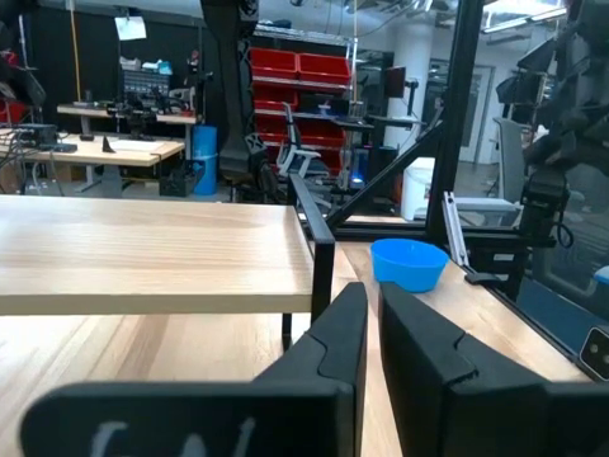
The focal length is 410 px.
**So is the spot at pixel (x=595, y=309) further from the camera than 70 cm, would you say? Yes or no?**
Yes

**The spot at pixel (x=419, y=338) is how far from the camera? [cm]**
7.2 cm

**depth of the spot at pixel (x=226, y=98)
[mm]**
681 mm

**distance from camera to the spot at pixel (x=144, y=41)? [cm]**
429.6 cm

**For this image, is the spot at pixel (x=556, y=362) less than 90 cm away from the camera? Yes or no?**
Yes

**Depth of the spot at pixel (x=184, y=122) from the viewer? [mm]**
3714 mm

